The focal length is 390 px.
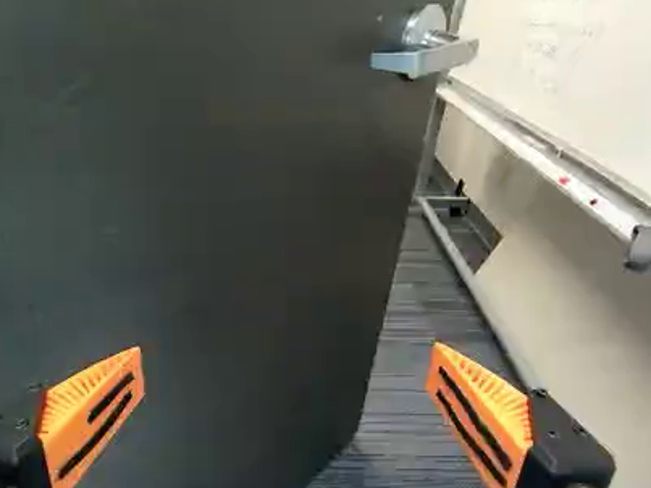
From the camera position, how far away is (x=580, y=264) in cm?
113.1

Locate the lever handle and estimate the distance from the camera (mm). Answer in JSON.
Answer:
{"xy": [432, 54], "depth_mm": 410}

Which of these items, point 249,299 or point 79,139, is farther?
point 249,299

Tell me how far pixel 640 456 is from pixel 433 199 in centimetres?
143.9

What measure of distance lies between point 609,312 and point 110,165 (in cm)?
116.5

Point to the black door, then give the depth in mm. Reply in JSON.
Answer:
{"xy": [68, 202], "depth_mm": 257}

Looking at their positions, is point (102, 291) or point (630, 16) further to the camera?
point (630, 16)

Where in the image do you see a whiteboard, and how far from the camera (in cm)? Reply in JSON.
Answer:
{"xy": [635, 8], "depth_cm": 88.8}

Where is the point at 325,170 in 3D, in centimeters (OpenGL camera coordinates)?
(-0.2, 8.4, -45.8)

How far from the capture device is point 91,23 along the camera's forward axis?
0.748 feet

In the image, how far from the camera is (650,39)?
853 mm

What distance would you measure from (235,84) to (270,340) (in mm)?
337

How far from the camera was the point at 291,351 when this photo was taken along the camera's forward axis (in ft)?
1.917

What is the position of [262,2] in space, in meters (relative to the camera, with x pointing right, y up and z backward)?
(-0.051, 0.190, -0.311)

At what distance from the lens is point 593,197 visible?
3.098 ft

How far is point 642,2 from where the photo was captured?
87.1cm

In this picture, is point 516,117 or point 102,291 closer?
point 102,291

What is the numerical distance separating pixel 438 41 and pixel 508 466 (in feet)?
1.422

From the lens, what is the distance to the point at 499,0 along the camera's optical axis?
4.656ft

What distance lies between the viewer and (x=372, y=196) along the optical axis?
1.842 ft
